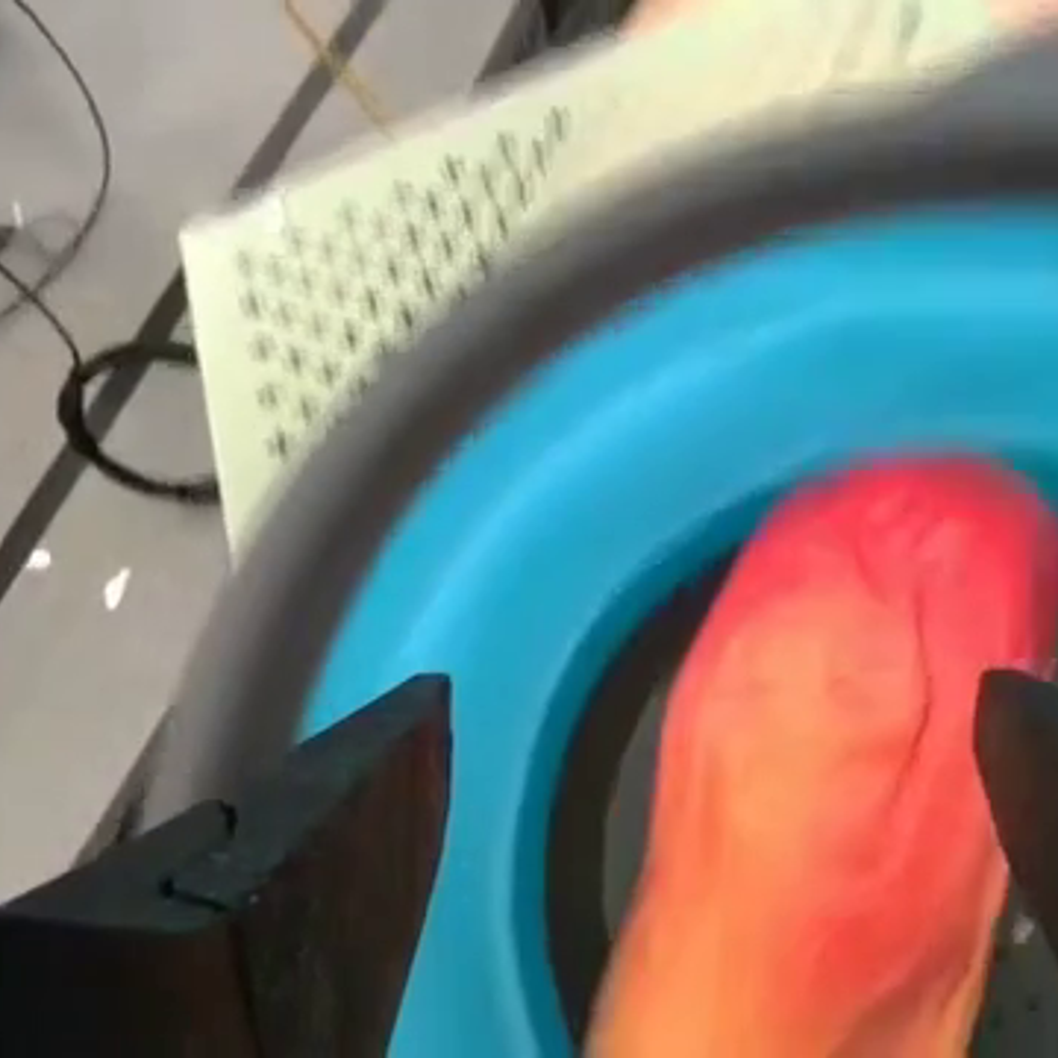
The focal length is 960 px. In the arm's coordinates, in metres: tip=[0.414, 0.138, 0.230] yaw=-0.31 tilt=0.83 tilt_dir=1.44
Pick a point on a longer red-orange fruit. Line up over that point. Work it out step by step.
Longer red-orange fruit: at (847, 765)
Where the gripper would land: (730, 758)
Gap right in the image ≈ 0.016 m
Gap up in the image ≈ -0.002 m
Image right, in the arm's axes = (cos(yaw), sin(yaw)) = (cos(-0.31), sin(-0.31)) = (0.952, -0.305)
Image up, in the arm's axes = (-sin(yaw), cos(yaw)) = (0.305, 0.952)
Move = gap right · image right + gap up · image up = 0.016 · (0.952, -0.305) + (-0.002) · (0.305, 0.952) = (0.015, -0.007) m
Goal = tip + move = (0.414, 0.138) + (0.015, -0.007) = (0.429, 0.131) m
Distance to move = √(0.015² + (-0.007)²) = 0.017 m
Lined up already (within 0.02 m)? 0.017 < 0.02, so yes
